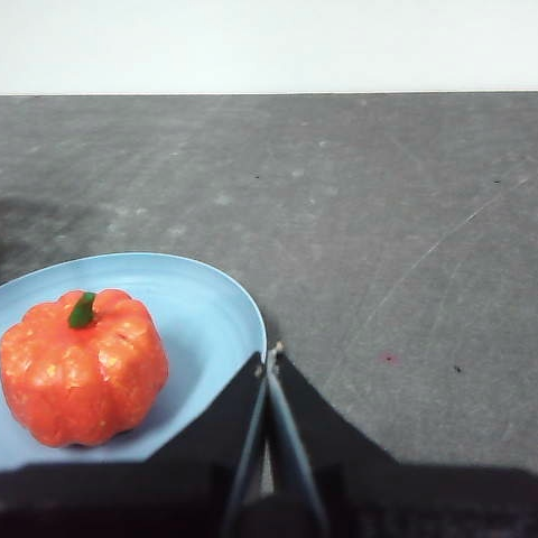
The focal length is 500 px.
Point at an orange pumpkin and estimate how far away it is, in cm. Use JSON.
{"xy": [83, 361], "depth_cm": 22.9}
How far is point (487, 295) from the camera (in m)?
0.335
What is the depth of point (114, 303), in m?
0.262
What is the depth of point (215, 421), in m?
0.090
